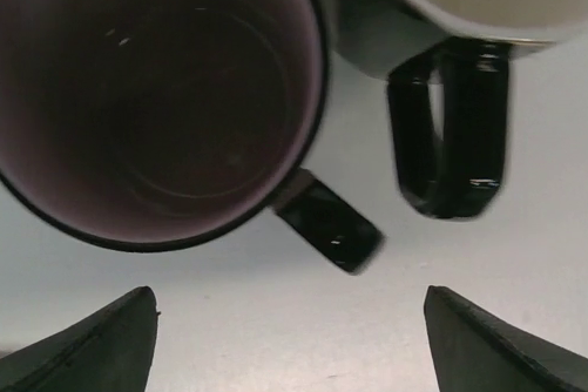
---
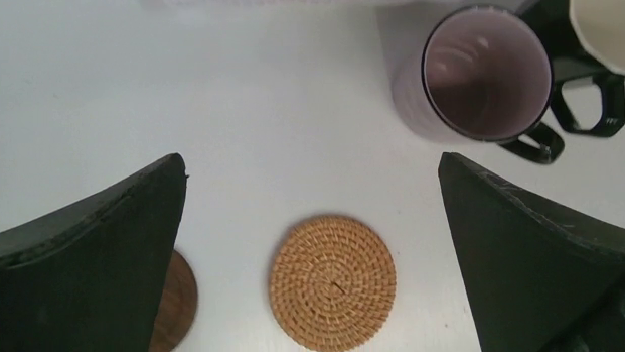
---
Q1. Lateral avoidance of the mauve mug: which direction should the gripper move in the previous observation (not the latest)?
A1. right

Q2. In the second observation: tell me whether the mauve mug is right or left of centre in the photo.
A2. right

